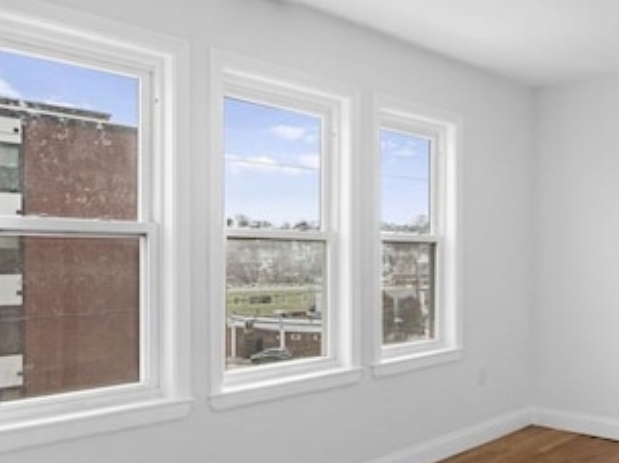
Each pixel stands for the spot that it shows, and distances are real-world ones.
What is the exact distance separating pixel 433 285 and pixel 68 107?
2.59m

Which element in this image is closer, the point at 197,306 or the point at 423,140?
the point at 197,306

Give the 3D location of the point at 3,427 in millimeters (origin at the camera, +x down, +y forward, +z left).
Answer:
(732, 2741, 1109)

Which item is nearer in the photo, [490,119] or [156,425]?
[156,425]

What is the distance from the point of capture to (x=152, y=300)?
323cm

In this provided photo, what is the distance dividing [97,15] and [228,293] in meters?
1.33

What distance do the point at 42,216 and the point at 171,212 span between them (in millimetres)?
516

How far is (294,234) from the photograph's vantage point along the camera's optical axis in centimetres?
378

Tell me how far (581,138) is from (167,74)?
3206mm

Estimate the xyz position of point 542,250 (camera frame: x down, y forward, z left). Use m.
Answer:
(0.15, 5.30, -1.84)

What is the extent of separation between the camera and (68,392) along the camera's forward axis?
2.99 metres

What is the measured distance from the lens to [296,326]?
12.6 feet

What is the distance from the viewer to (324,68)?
12.8 ft

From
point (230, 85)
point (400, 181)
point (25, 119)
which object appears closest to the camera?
point (25, 119)

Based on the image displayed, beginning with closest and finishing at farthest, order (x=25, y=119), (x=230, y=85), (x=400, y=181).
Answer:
1. (x=25, y=119)
2. (x=230, y=85)
3. (x=400, y=181)

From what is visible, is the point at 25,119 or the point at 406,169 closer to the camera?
the point at 25,119

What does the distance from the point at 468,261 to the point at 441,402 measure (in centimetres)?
101

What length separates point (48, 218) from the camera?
2946mm

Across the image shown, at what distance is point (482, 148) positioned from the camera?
16.2 feet

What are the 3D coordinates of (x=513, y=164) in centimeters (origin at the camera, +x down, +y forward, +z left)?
(-51, 520, -156)

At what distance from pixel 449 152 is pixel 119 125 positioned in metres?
2.33

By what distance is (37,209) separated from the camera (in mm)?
2964

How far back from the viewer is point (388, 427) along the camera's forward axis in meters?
4.13
